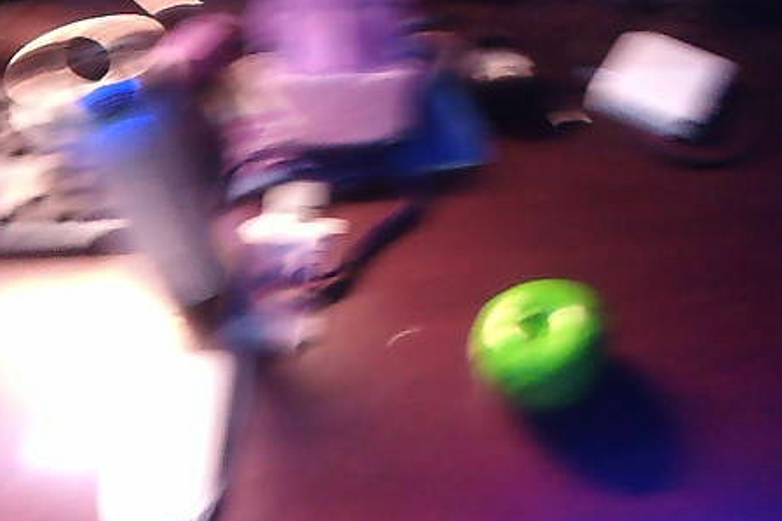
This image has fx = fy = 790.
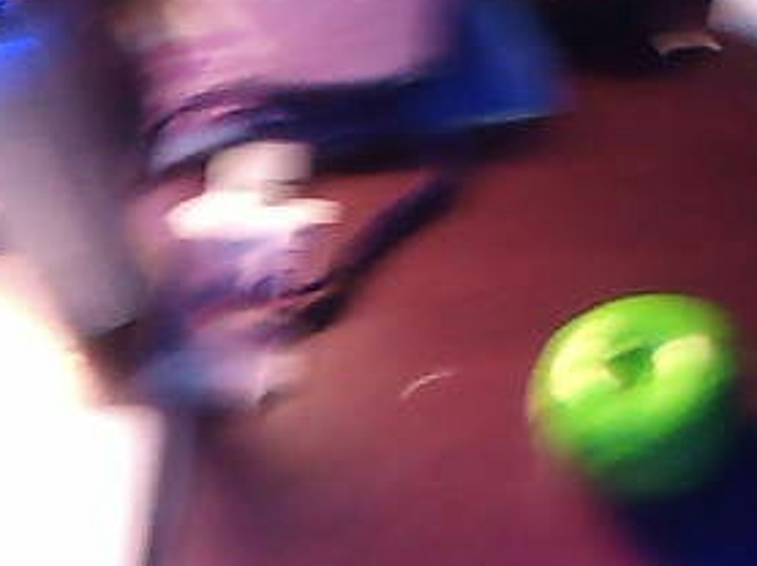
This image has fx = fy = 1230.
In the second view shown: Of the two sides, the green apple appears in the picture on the right.
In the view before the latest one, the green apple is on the right.
